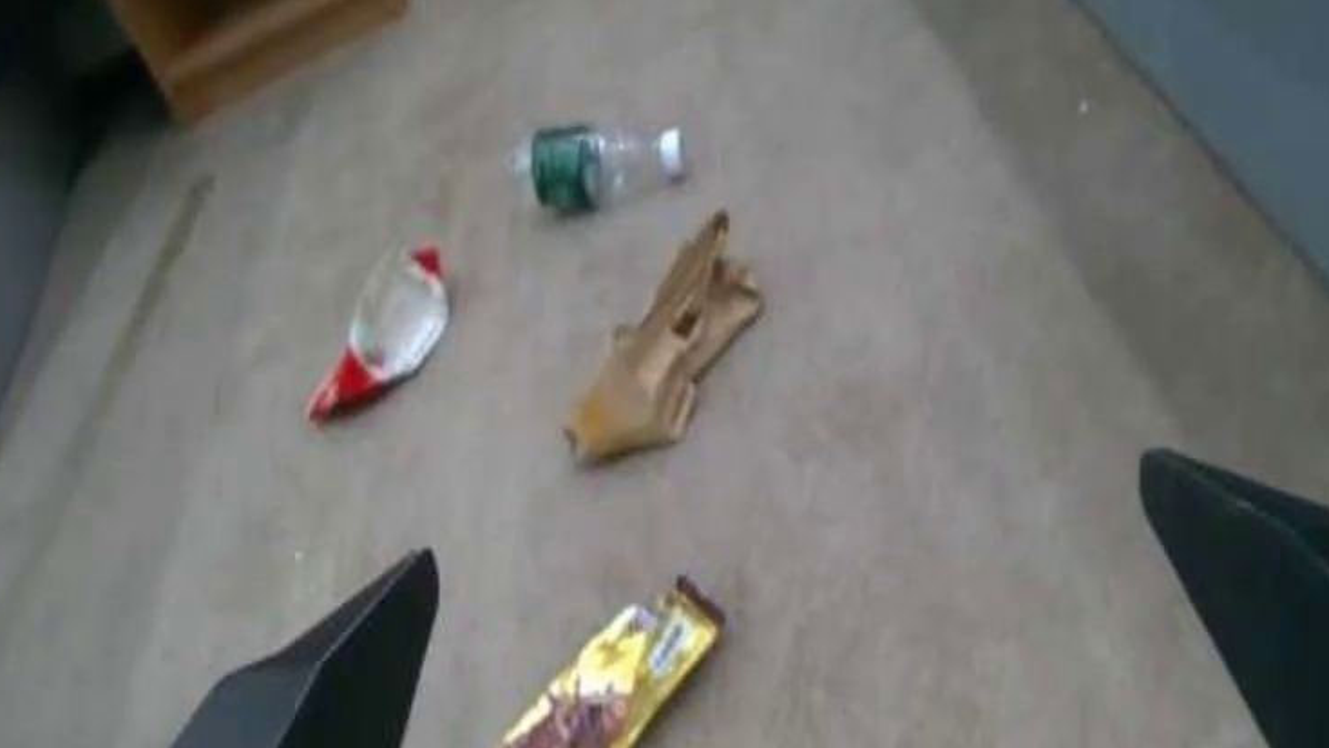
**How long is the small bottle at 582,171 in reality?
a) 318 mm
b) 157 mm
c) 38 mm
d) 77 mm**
b

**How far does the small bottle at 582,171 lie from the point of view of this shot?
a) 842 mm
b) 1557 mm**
a

